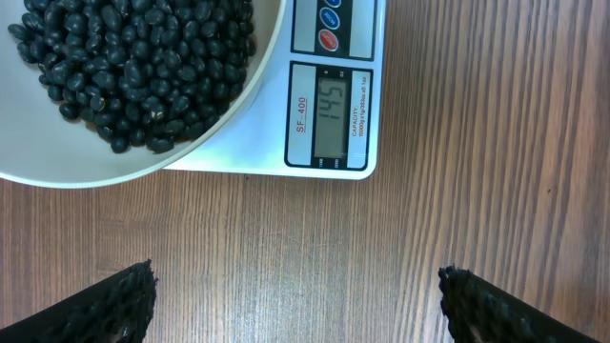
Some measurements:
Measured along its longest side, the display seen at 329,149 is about 5.1 cm.
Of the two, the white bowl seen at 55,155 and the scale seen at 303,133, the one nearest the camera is the white bowl.
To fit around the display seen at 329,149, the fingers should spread 1.9 cm.
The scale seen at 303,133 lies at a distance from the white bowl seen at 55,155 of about 13.0 cm.
